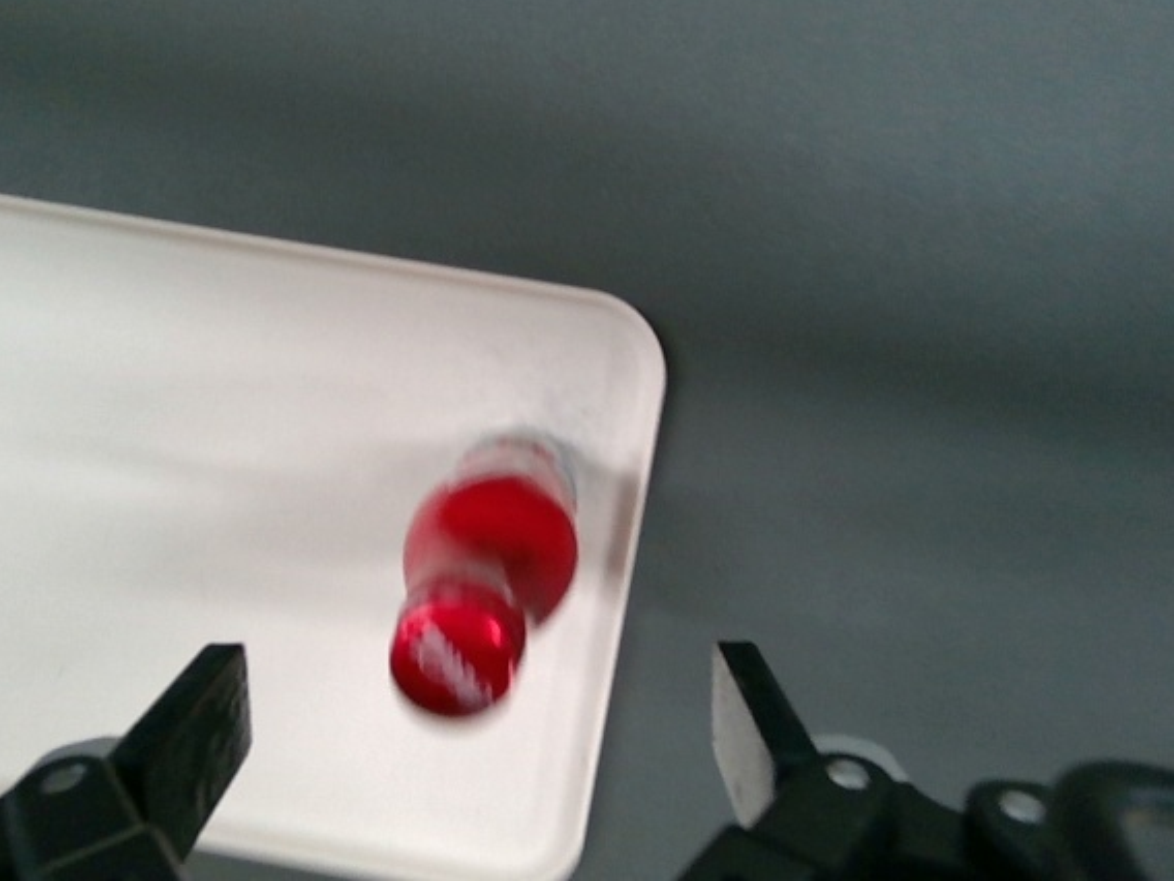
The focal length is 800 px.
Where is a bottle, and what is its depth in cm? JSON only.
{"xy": [492, 538], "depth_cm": 21.6}
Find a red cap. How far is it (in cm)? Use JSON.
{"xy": [459, 638], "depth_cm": 16.5}
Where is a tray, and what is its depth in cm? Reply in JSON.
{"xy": [147, 441], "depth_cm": 34.9}
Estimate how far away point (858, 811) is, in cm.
8.8
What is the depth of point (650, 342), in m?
0.332
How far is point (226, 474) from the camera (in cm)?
34.9
